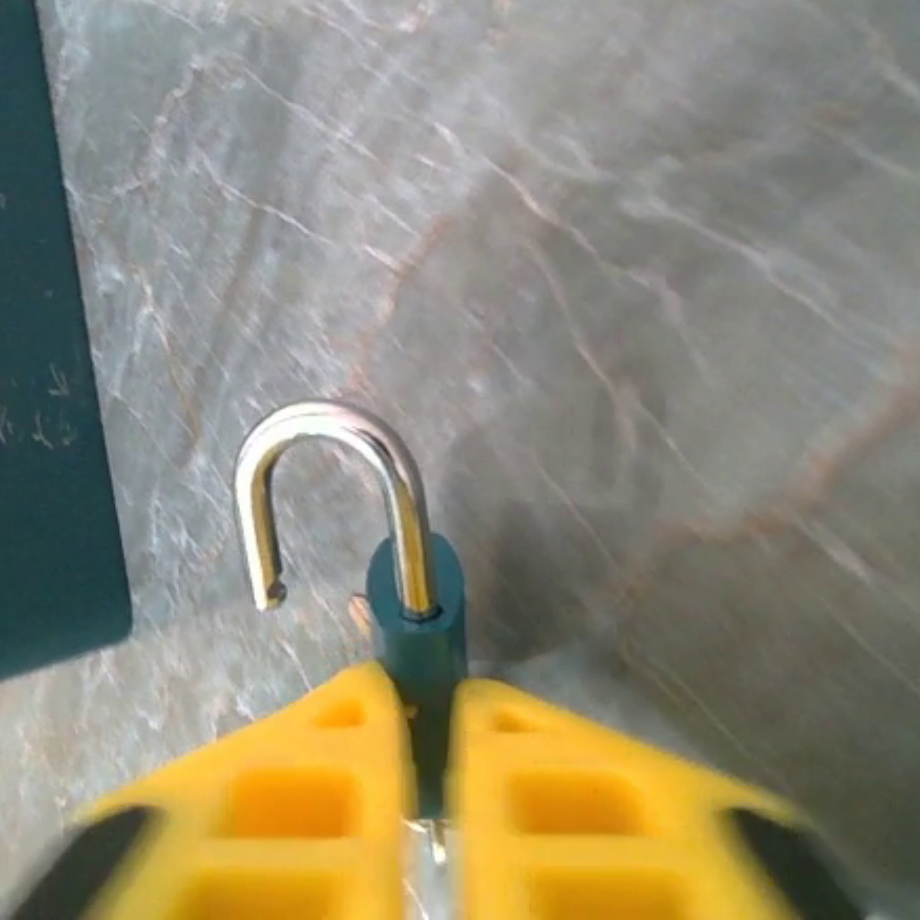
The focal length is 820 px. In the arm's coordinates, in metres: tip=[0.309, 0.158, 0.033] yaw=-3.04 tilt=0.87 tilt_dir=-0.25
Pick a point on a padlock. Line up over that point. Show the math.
Padlock: at (416, 637)
Where the gripper would land: (547, 664)
Error right in the image ≈ -0.001 m
Error up in the image ≈ 0.010 m
Image right, in the arm's axes = (cos(yaw), sin(yaw)) = (cos(-3.04), sin(-3.04)) = (-0.995, -0.101)
Image up, in the arm's axes = (-sin(yaw), cos(yaw)) = (0.101, -0.995)
Move = error right · image right + error up · image up = -0.001 · (-0.995, -0.101) + 0.010 · (0.101, -0.995) = (0.002, -0.010) m
New position = tip + move = (0.309, 0.158) + (0.002, -0.010) = (0.311, 0.148) m
Length of the move = √(0.002² + (-0.010)²) = 0.010 m
Lined up before moving (within 0.02 m)? 0.010 < 0.02, so yes
